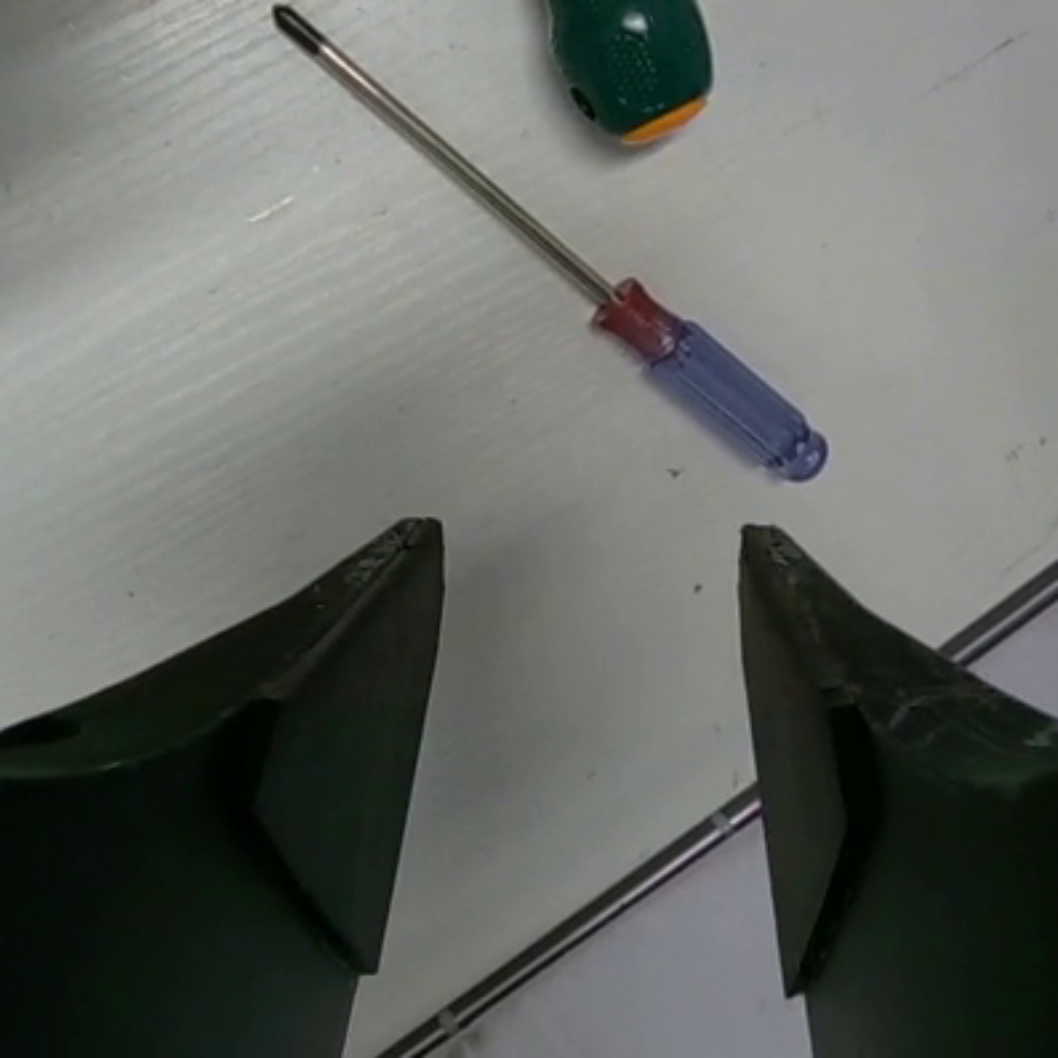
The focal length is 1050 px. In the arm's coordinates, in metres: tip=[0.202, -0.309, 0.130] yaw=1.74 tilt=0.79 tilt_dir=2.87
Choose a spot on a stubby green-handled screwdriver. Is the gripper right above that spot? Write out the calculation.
Stubby green-handled screwdriver: pixel (614, 6)
Where the gripper would land: (417, 418)
Error right in the picture ≈ 0.039 m
Error up in the picture ≈ 0.092 m
Picture right, in the arm's axes = (cos(yaw), sin(yaw)) = (cos(1.74), sin(1.74)) = (-0.168, 0.986)
Picture up, in the arm's axes = (-sin(yaw), cos(yaw)) = (-0.986, -0.168)
Move = error right · picture right + error up · picture up = 0.039 · (-0.168, 0.986) + 0.092 · (-0.986, -0.168) = (-0.097, 0.023) m
Goal = tip + move = (0.202, -0.309) + (-0.097, 0.023) = (0.105, -0.286) m
Length of the move = √((-0.097)² + 0.023²) = 0.100 m
Lined up (within 0.02 m)? 0.100 ≥ 0.02, so no
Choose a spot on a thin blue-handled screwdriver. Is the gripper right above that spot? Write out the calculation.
Thin blue-handled screwdriver: pixel (592, 278)
Where the gripper would land: (417, 418)
Error right in the picture ≈ 0.043 m
Error up in the picture ≈ 0.032 m
Picture right, in the arm's axes = (cos(yaw), sin(yaw)) = (cos(1.74), sin(1.74)) = (-0.168, 0.986)
Picture up, in the arm's axes = (-sin(yaw), cos(yaw)) = (-0.986, -0.168)
Move = error right · picture right + error up · picture up = 0.043 · (-0.168, 0.986) + 0.032 · (-0.986, -0.168) = (-0.039, 0.037) m
Goal = tip + move = (0.202, -0.309) + (-0.039, 0.037) = (0.163, -0.272) m
Length of the move = √((-0.039)² + 0.037²) = 0.054 m
Lined up (within 0.02 m)? 0.054 ≥ 0.02, so no
